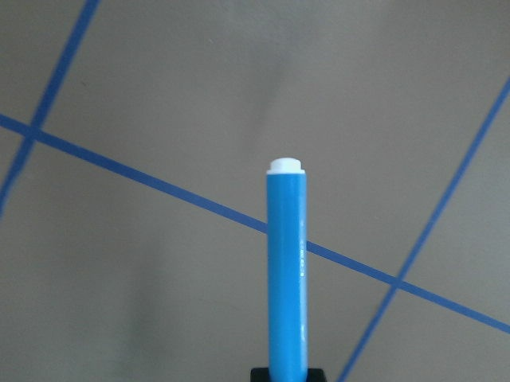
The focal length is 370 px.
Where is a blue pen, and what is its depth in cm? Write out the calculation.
Pixel: (285, 175)
Endpoints: (268, 270), (305, 269)
Size in pixels = √((305 − 268)² + (270 − 269)²) = 37 px
True size ≈ 1.3 cm
Depth = focal length × true size ÷ size in pixels = 370 × 1.3 ÷ 37 = 13.0 cm
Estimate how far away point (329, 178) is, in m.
0.387
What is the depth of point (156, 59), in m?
0.324
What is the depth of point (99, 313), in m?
0.368
